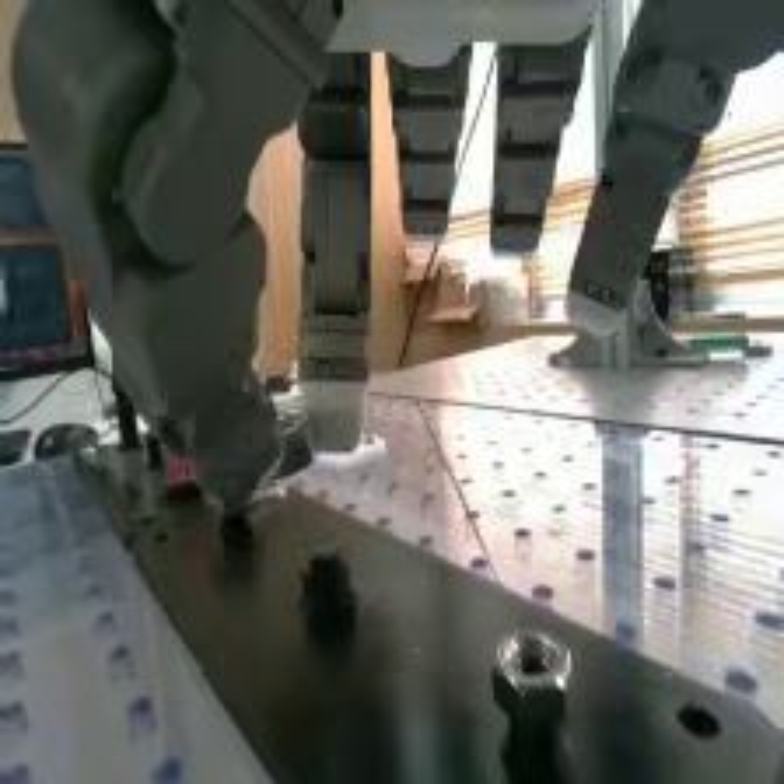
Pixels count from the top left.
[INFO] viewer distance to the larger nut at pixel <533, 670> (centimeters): 8.7
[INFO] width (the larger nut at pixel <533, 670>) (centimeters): 1.2
